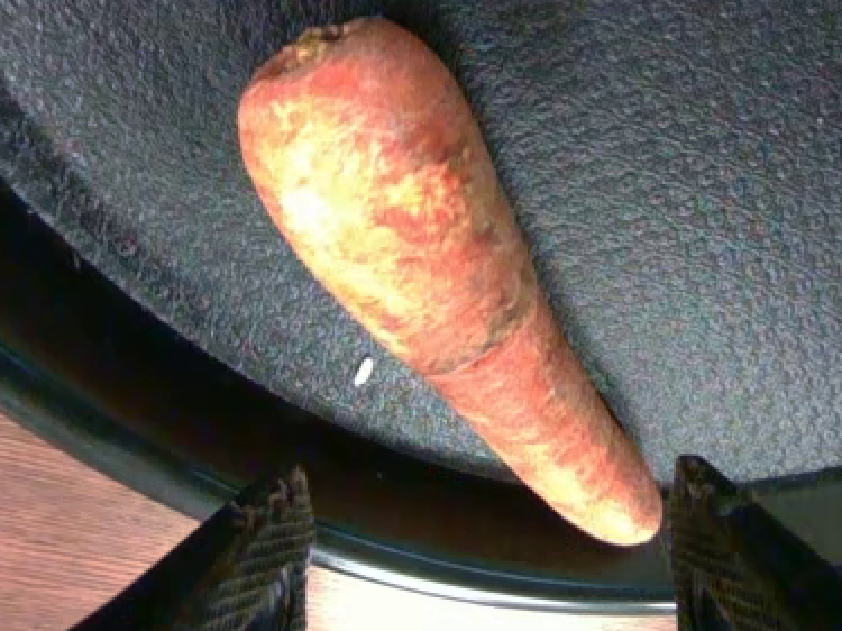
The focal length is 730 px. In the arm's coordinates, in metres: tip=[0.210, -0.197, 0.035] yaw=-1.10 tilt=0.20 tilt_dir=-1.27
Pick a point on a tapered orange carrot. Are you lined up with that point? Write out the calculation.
Tapered orange carrot: pixel (427, 261)
Going straight down, the gripper lands at: (462, 391)
Offset right in the picture ≈ -0.005 m
Offset up in the picture ≈ 0.027 m
Picture right, in the arm's axes = (cos(yaw), sin(yaw)) = (cos(-1.10), sin(-1.10)) = (0.454, -0.891)
Picture up, in the arm's axes = (-sin(yaw), cos(yaw)) = (0.891, 0.454)
Move = offset right * picture right + offset up * picture up = -0.005 * (0.454, -0.891) + 0.027 * (0.891, 0.454) = (0.022, 0.017) m
New position = tip + move = (0.210, -0.197) + (0.022, 0.017) = (0.232, -0.180) m
Length of the move = sqrt(0.022^2 + 0.017^2) = 0.028 m
Lined up (within 0.02 m)? 0.028 >= 0.02, so no
